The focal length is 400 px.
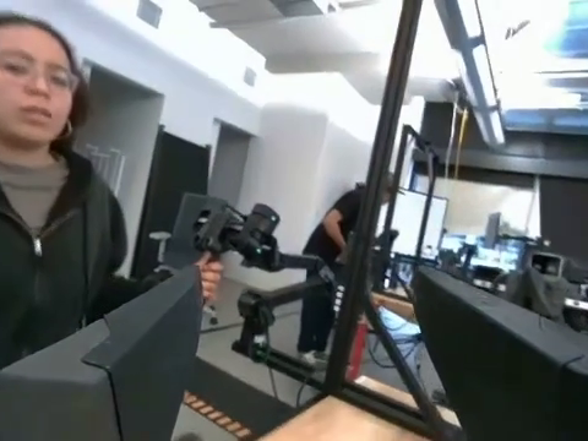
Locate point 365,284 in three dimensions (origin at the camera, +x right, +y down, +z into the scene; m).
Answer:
(0.151, 0.136, 0.849)

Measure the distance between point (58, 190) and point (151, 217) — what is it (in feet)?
11.447

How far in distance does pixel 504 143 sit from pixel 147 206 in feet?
14.269

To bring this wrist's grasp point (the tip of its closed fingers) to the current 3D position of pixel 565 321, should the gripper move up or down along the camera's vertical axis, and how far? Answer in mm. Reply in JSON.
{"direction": "down", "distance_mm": 121}

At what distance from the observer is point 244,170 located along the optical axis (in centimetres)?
550.6

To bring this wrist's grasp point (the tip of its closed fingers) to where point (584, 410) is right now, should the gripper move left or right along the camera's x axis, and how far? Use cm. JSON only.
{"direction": "right", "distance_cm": 3.3}

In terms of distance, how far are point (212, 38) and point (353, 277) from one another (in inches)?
185.44

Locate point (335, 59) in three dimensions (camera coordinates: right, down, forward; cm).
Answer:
(51.7, -204.5, 503.1)

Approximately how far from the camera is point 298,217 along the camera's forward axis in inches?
198.51

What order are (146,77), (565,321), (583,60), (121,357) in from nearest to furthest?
(121,357) < (565,321) < (583,60) < (146,77)

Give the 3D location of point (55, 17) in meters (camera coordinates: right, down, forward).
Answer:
(-2.110, -1.794, 3.415)

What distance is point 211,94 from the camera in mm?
4871

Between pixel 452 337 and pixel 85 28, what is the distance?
4.453 m

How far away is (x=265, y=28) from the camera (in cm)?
466.1

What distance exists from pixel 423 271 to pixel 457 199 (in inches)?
219.05

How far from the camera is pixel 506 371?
0.236 feet

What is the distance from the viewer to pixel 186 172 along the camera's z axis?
4357 millimetres

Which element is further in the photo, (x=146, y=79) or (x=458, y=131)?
(x=458, y=131)

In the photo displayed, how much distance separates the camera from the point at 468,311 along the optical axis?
83 mm

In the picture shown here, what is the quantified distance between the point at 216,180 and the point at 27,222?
4.620 meters

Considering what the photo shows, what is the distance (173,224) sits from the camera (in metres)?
4.213

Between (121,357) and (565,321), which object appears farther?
(565,321)

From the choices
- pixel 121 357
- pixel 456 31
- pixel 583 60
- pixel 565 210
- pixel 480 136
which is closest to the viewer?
pixel 121 357

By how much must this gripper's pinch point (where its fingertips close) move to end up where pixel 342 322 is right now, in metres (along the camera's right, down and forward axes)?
(0.095, 0.201, 0.746)

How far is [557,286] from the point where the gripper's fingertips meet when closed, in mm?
590

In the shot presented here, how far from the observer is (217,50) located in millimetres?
4872

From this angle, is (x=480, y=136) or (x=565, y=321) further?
(x=480, y=136)
